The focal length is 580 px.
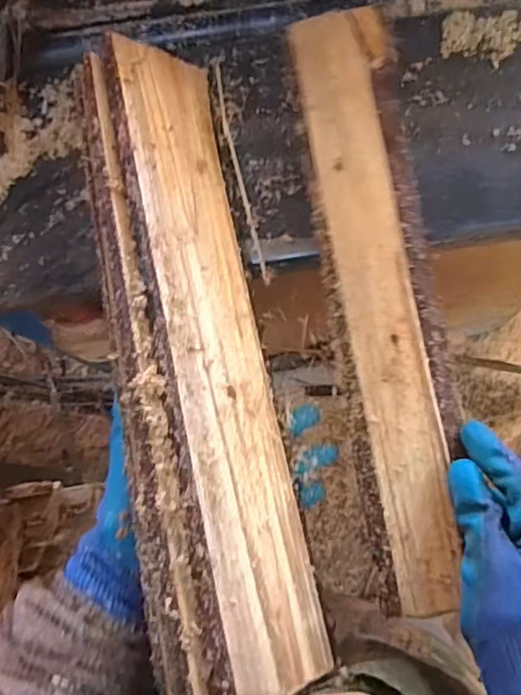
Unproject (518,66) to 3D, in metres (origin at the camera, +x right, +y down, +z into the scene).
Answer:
(0.237, -0.258, 0.492)

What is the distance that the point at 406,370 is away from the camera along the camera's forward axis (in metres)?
0.42

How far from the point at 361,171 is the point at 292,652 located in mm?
346

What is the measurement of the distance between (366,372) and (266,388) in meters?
0.07

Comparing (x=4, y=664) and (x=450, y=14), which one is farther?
(x=450, y=14)

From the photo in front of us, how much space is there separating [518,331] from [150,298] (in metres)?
0.98

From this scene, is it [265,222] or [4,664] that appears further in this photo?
[265,222]

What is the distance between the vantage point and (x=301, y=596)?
1.300 ft

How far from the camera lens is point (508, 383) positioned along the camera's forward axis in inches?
48.90

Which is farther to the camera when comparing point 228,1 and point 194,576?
point 228,1

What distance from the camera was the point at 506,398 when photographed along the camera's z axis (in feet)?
4.01

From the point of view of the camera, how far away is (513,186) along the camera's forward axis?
1.548 feet

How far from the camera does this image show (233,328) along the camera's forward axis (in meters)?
0.44

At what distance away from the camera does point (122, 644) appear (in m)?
0.38

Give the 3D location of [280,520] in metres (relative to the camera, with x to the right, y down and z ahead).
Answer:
(0.015, 0.115, 0.406)

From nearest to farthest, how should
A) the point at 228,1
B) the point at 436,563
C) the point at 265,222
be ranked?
the point at 436,563
the point at 265,222
the point at 228,1

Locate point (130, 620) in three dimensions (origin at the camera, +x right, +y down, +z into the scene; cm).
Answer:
(-7.8, 16.6, 38.5)

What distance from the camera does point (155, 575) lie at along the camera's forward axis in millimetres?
368

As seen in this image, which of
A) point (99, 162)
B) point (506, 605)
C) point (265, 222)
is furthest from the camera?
point (265, 222)

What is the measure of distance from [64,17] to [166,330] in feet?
1.23

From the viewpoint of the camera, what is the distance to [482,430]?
0.40m

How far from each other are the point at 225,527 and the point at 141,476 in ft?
0.20

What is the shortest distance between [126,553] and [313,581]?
0.406 ft
